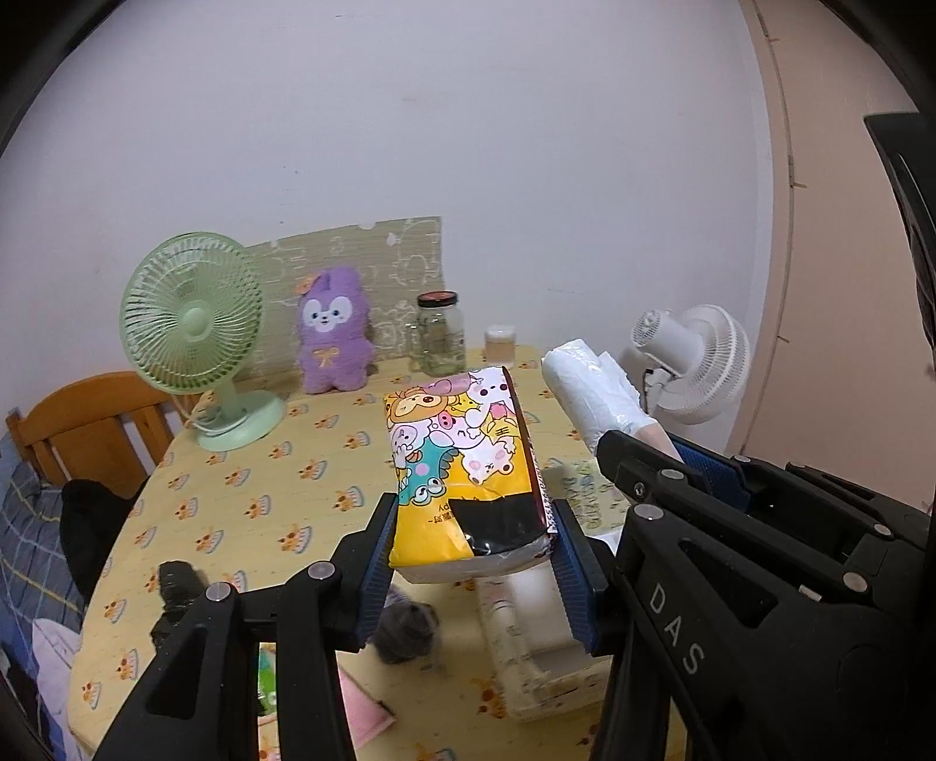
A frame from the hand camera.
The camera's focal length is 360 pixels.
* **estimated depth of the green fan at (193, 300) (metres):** 0.33
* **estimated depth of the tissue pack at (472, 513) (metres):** 0.10
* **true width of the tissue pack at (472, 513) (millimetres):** 43
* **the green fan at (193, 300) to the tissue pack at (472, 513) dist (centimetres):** 45
